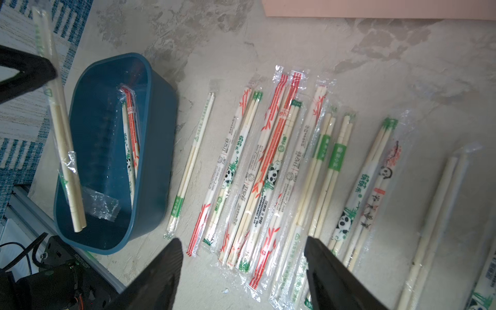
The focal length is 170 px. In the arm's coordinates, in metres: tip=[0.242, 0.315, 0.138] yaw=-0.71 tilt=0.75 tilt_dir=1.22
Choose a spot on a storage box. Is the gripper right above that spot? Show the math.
Storage box: pixel (158, 161)
Spot straight below the gripper: (277, 223)
Gap right in the image: about -0.153 m
Gap up in the image: about 0.072 m
Image right, in the arm's axes = (cos(yaw), sin(yaw)) = (cos(-0.71), sin(-0.71)) = (0.758, -0.652)
Image up, in the arm's axes = (-sin(yaw), cos(yaw)) = (0.652, 0.758)
Move = gap right * image right + gap up * image up = -0.153 * (0.758, -0.652) + 0.072 * (0.652, 0.758) = (-0.069, 0.154) m
Target = tip + move = (0.242, 0.315) + (-0.069, 0.154) = (0.173, 0.469) m
Distance to move = sqrt((-0.069)^2 + 0.154^2) = 0.169 m
Lined up (within 0.02 m)? 0.169 >= 0.02, so no
